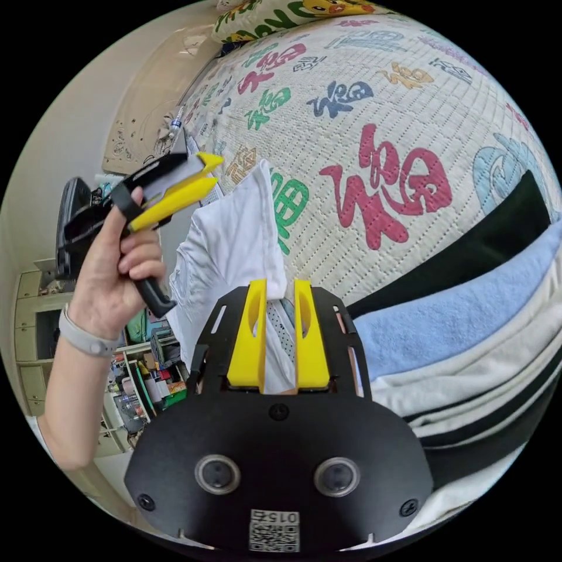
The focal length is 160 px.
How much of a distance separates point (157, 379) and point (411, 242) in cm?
273.3

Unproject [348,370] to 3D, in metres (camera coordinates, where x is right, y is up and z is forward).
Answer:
(0.028, -0.036, 0.061)

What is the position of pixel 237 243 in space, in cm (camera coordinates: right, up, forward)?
(-7.5, 6.9, 25.9)

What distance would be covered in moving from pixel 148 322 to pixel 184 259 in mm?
2201

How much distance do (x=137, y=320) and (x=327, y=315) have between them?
2598 millimetres

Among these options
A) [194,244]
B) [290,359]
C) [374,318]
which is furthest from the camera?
[194,244]

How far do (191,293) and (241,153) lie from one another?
13.60 inches

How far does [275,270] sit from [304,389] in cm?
17.0

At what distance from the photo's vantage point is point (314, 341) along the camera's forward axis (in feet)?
0.242

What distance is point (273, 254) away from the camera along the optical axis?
8.43 inches

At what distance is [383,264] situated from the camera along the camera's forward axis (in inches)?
5.21

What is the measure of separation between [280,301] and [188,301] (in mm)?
335

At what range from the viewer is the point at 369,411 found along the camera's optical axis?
0.042 meters

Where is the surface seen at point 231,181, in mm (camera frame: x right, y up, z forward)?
(-98, 199, 270)

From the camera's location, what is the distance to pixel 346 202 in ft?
0.483

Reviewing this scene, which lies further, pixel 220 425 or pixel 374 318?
pixel 374 318

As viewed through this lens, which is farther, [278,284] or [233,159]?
[233,159]

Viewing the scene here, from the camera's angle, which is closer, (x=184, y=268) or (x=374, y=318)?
(x=374, y=318)

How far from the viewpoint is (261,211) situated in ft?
0.732

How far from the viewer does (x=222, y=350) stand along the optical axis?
6.9 cm

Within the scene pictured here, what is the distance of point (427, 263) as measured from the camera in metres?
0.093

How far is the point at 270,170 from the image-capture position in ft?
0.672

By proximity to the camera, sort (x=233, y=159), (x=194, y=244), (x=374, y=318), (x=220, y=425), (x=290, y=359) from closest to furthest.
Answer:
(x=220, y=425) → (x=374, y=318) → (x=290, y=359) → (x=233, y=159) → (x=194, y=244)
